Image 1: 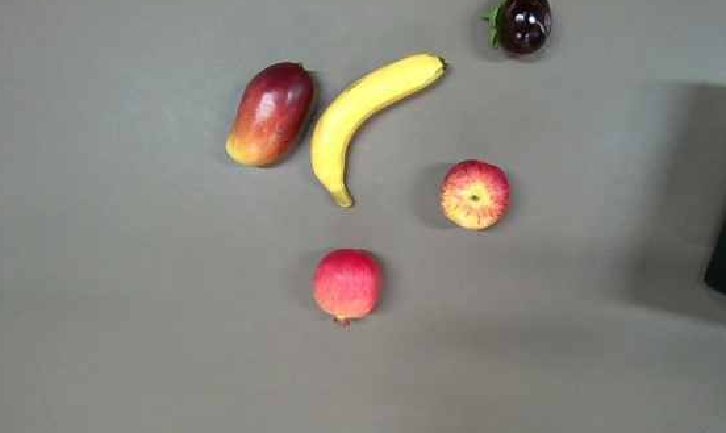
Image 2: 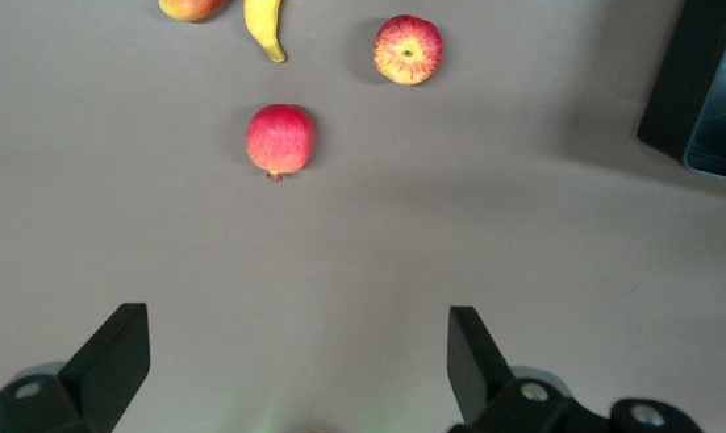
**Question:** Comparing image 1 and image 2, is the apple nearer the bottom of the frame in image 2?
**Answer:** no

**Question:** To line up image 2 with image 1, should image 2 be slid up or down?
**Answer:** down

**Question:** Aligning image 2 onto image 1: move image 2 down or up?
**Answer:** down

